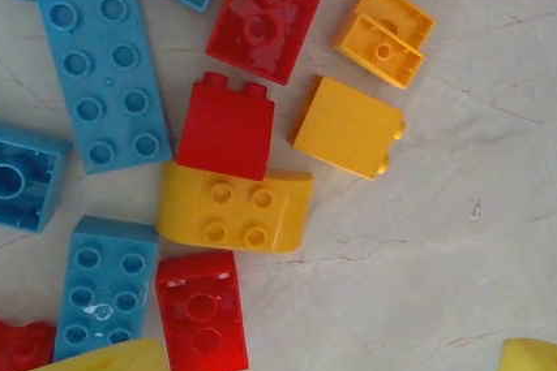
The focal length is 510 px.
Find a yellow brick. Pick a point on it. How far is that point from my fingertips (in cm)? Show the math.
Where the fingertips would meet: at (333, 365), depth ≈ 9.3 cm
Yellow brick: at (215, 210), depth ≈ 20.0 cm
Forward = object depth - fingertip depth = 20.0 - 9.3 = 10.7 cm
Right of the fingertips ≈ -4.5 cm
Down from the fingertips ≈ -2.0 cm
Total distance = √(forward² + right² + down²) = √(10.7² + (-4.5)² + (-2.0)²) = 11.8 cm
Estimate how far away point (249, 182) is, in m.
0.201
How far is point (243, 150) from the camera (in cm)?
18.6
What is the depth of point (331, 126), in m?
0.207
